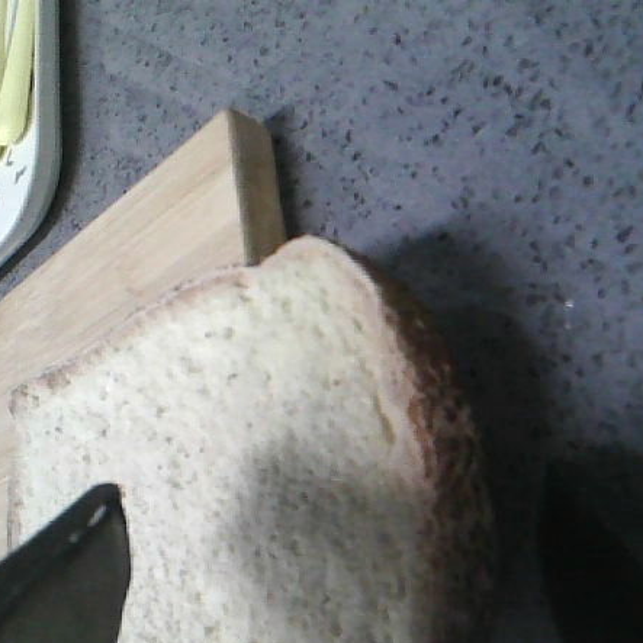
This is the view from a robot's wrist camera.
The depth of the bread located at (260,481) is 13 cm.
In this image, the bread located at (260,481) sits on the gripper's left.
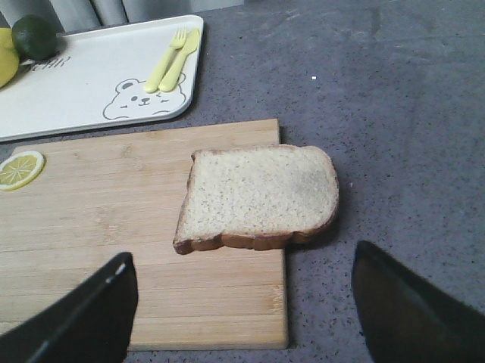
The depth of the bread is 32 cm.
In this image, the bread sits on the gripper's right.
